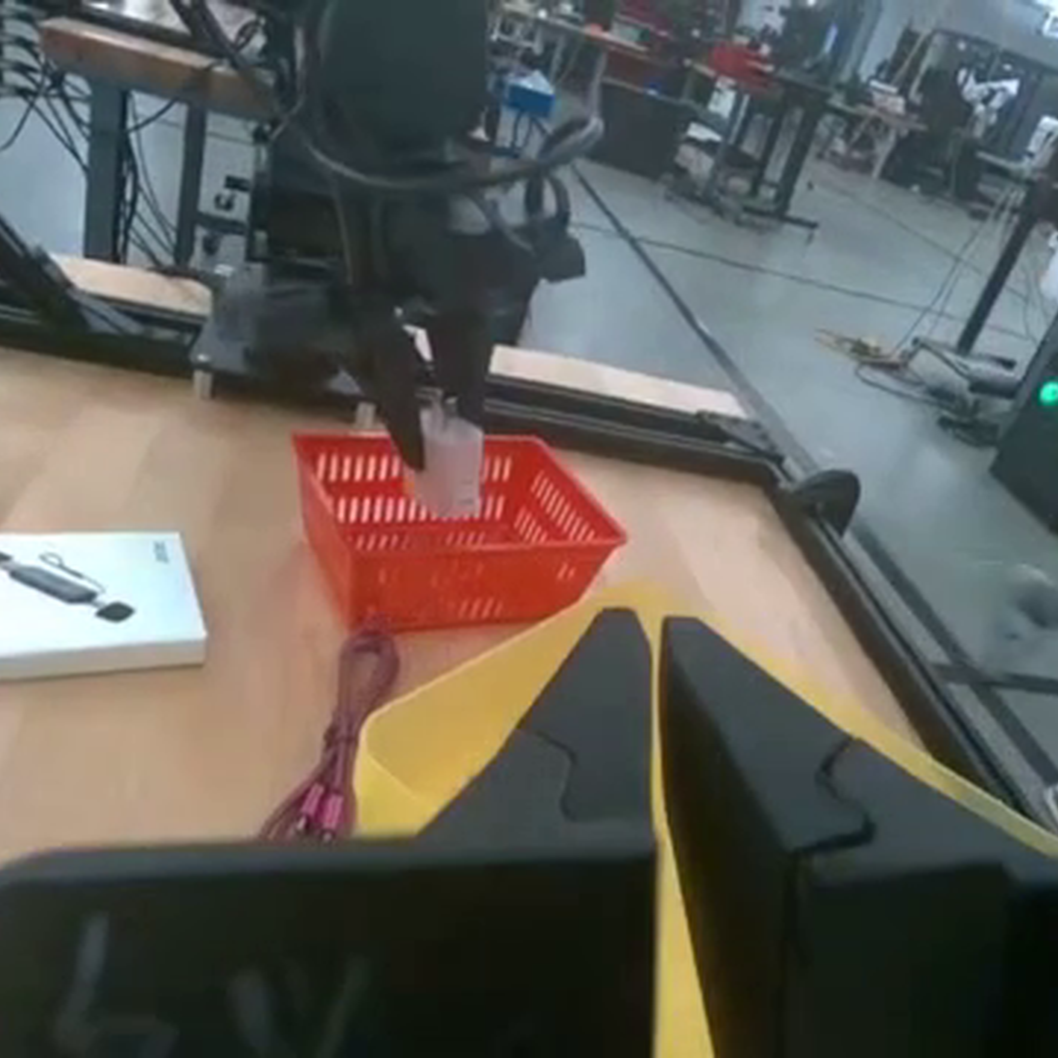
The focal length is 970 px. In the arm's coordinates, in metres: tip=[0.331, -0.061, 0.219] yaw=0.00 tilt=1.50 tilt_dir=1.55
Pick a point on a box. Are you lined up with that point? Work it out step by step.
Box: pixel (13, 603)
Where the gripper would land if it went straight down: below the image
Gap right in the image ~ -0.198 m
Gap up in the image ~ 0.256 m
Image right, in the arm's axes = (cos(yaw), sin(yaw)) = (cos(0.00), sin(0.00)) = (1.000, 0.000)
Image up, in the arm's axes = (-sin(yaw), cos(yaw)) = (0.000, 1.000)
Move = gap right * image right + gap up * image up = -0.198 * (1.000, 0.000) + 0.256 * (0.000, 1.000) = (-0.198, 0.256) m
Goal = tip + move = (0.331, -0.061) + (-0.198, 0.256) = (0.133, 0.195) m
Distance to move = sqrt((-0.198)**2 + 0.256**2) = 0.324 m
Lined up (within 0.02 m)? 0.324 >= 0.02, so no
